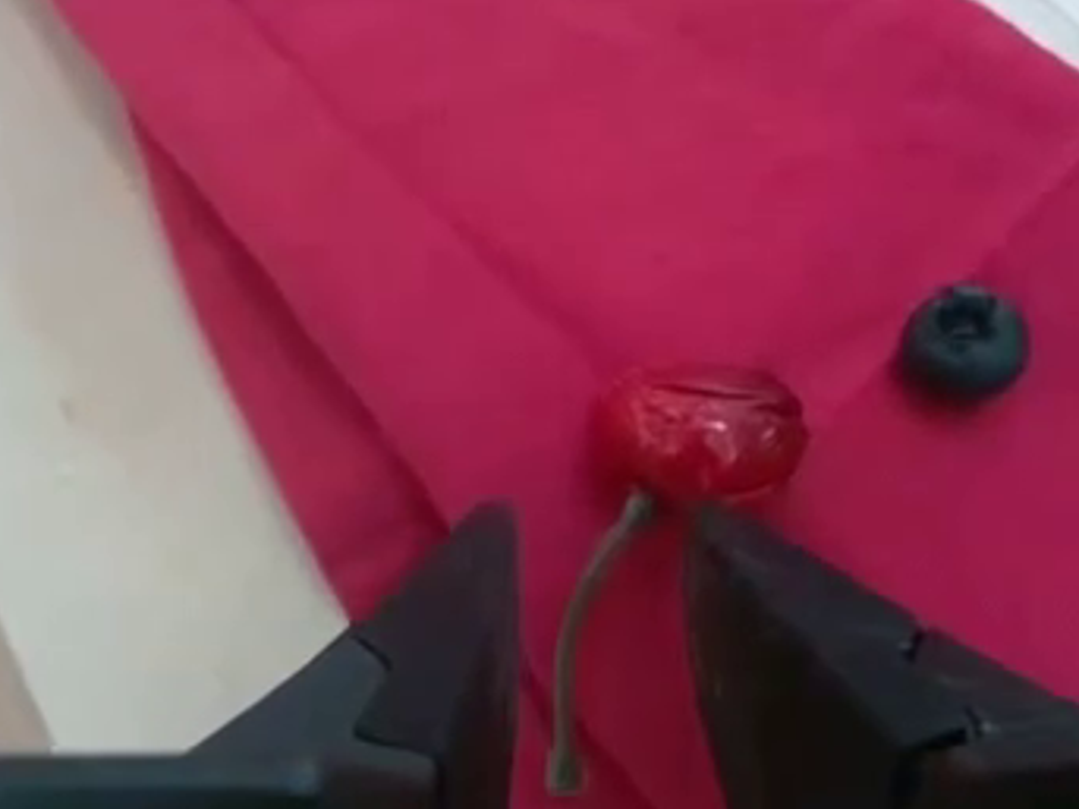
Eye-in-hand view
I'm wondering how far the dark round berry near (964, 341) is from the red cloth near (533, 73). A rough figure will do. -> That's roughly 3 inches.
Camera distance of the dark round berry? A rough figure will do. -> That's 5 inches.
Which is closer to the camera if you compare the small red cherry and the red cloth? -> Looks like the small red cherry.
